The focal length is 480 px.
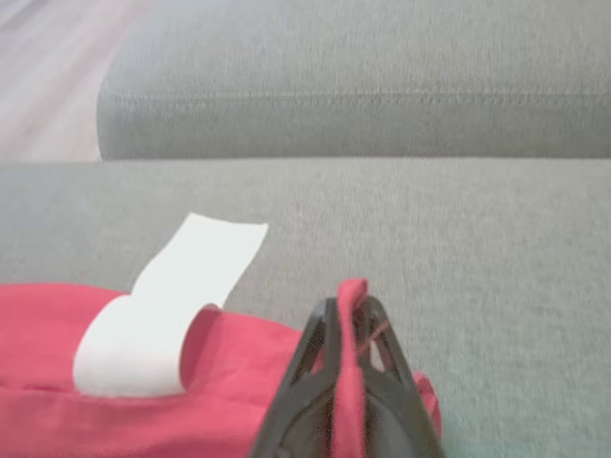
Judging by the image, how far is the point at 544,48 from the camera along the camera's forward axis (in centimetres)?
37.2

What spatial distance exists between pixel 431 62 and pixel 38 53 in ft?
4.442

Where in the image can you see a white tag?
(162, 318)

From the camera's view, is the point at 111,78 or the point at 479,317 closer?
the point at 479,317

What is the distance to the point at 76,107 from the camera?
1153mm

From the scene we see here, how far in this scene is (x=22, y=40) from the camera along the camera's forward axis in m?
1.481

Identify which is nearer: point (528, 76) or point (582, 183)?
point (582, 183)

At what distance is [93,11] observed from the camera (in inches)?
60.69

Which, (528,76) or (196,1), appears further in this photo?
(196,1)

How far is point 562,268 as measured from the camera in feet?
0.652

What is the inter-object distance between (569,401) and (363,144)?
281 millimetres

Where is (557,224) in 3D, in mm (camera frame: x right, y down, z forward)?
(121, -2, 221)

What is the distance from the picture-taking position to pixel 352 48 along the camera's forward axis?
40.9 cm

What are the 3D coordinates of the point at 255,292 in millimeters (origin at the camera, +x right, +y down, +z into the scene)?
(-22, 28, 212)

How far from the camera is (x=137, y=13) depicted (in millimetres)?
1478

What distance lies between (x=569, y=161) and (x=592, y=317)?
13.3 centimetres

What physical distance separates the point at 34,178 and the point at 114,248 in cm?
12.3

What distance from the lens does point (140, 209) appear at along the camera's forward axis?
0.913 feet
